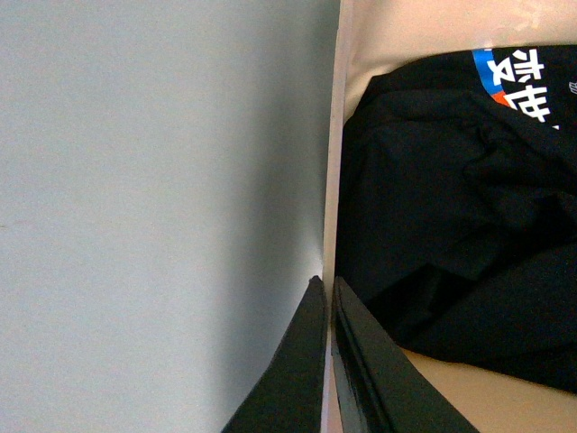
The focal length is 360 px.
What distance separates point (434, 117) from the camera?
26.5 cm

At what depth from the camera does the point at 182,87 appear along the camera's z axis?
12.67 inches

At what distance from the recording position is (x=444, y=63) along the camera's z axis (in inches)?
10.45

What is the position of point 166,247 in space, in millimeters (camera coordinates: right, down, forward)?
(-109, 23, 321)

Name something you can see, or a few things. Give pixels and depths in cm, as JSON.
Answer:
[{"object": "black T-shirt", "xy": [451, 207], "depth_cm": 25.5}, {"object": "grey floor", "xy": [135, 225], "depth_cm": 32.2}]

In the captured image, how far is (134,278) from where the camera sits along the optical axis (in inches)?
12.45

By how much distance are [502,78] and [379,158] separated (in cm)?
11.1

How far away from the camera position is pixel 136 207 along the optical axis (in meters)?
0.32

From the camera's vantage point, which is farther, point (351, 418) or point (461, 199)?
point (461, 199)

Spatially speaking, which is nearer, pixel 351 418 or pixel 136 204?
pixel 351 418

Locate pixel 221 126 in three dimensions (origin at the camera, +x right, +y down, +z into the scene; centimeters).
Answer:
(-6.0, -8.5, 32.1)

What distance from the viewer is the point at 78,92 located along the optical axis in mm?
327

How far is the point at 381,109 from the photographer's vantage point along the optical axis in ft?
0.86

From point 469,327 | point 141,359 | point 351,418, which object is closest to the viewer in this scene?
point 351,418

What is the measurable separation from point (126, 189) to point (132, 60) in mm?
117

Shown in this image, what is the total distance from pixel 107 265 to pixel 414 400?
1.021ft

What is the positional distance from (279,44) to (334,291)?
0.945ft

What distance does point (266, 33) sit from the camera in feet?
1.06
